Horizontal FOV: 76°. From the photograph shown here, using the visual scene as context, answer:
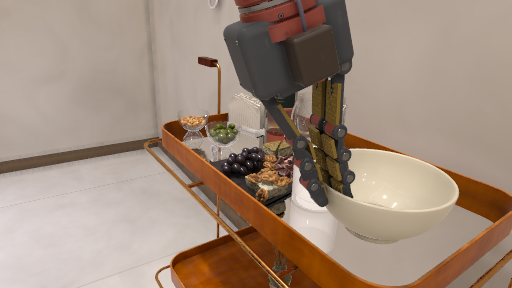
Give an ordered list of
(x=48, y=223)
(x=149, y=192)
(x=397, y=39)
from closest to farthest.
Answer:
(x=397, y=39) < (x=48, y=223) < (x=149, y=192)

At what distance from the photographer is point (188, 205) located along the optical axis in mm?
1808

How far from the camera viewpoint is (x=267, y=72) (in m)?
0.248

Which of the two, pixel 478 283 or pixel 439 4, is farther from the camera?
pixel 439 4

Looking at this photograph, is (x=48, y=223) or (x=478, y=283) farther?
(x=48, y=223)

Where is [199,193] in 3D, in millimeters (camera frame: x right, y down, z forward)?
(-332, 291, 1934)

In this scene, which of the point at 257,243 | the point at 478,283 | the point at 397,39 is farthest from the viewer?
the point at 257,243

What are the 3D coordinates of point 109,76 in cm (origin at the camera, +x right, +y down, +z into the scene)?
(-100.0, -46.1, 224.5)

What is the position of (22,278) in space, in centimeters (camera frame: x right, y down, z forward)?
(-90.7, 52.2, 127.7)

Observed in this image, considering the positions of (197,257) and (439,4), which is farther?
(197,257)

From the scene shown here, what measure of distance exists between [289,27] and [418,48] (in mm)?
603

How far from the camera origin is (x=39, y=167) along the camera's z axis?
217.5 cm

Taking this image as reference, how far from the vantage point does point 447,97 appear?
687 mm

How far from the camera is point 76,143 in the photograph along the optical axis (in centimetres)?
226.7

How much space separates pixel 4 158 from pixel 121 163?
68.4 centimetres

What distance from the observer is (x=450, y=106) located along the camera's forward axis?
685 mm

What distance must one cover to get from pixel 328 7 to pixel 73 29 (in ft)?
7.356

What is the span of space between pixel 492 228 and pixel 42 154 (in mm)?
2447

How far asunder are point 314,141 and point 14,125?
2.311m

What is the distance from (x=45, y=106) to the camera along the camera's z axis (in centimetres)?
209.6

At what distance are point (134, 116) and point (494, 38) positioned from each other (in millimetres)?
2259

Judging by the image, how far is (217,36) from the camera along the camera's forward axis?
58.54 inches

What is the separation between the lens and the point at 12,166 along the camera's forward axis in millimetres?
2093
